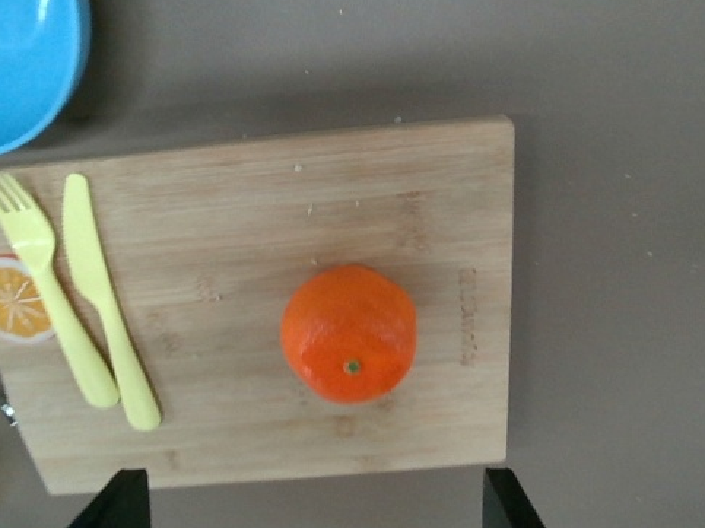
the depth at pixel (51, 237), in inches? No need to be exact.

12 inches.

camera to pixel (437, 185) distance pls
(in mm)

308 millimetres.

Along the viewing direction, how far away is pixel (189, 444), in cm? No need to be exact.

38 centimetres.

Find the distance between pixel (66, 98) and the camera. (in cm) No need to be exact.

25 centimetres.

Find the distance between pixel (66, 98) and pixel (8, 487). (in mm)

322 millimetres.

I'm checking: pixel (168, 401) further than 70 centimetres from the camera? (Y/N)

N.

